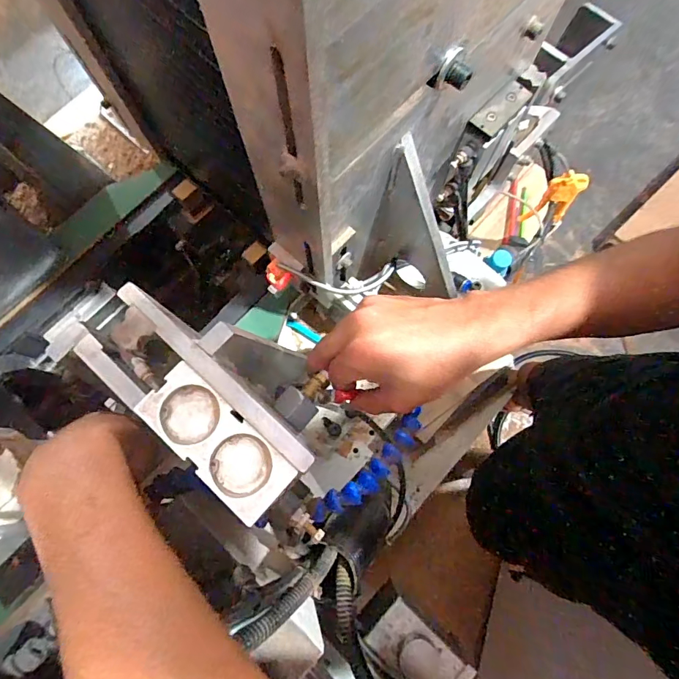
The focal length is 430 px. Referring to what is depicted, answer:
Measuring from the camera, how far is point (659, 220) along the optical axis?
4.961 feet

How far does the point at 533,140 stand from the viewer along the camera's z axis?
0.545m

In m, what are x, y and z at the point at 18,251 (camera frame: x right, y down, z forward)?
(-0.354, -0.097, 0.474)

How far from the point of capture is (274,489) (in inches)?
9.42

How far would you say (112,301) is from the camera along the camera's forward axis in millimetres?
549

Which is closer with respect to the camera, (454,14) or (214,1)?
(214,1)

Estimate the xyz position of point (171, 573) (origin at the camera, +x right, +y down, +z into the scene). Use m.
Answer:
(-0.079, 0.110, 0.202)

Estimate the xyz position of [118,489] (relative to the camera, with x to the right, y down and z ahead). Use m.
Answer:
(-0.115, 0.078, 0.224)

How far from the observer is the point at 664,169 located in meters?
1.635

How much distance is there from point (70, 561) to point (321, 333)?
39.9 centimetres

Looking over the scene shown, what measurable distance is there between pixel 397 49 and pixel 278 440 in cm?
23.1

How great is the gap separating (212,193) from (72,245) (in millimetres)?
177

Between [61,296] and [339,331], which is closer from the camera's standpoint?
[339,331]

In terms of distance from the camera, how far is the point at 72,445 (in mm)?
242

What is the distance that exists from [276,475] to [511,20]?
15.47 inches

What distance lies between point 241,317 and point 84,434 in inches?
10.80

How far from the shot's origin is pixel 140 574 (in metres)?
0.193

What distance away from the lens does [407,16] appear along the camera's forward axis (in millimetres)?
226

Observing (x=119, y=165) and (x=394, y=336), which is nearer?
(x=394, y=336)

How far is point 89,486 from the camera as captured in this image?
220mm

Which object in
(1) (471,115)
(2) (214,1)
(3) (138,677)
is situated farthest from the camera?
(1) (471,115)

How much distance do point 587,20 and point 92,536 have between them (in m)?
0.989

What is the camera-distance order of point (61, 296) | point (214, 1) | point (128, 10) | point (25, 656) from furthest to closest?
point (61, 296)
point (128, 10)
point (25, 656)
point (214, 1)
